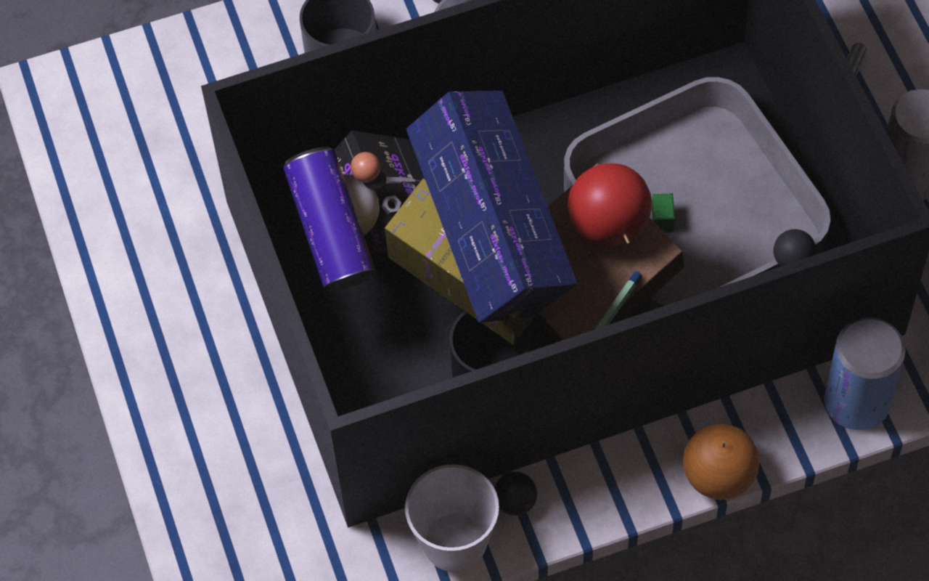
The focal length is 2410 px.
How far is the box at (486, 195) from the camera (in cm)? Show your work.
Real size ≈ 22.6 cm
Endpoints: (448, 91), (532, 316)
Size in the image = √((532 - 448)² + (316 - 91)²) = 240 px
Depth = focal length × real size / size in the image = 2410 × 22.6 / 240 = 226.9 cm
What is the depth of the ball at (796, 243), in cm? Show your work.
Real size ≈ 3.9 cm
Endpoints: (774, 251), (812, 239)
Size in the image = √((812 - 774)² + (251 - 239)²) = 40 px
Depth = focal length × real size / size in the image = 2410 × 3.9 / 40 = 235.0 cm
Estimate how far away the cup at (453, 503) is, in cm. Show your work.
Real size ≈ 9.6 cm
Endpoints: (431, 561), (467, 467)
Size in the image = √((467 - 431)² + (561 - 467)²) = 101 px
Depth = focal length × real size / size in the image = 2410 × 9.6 / 101 = 229.1 cm
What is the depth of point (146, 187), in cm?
256.6
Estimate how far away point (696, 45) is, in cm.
260.3
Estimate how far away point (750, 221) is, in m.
2.518
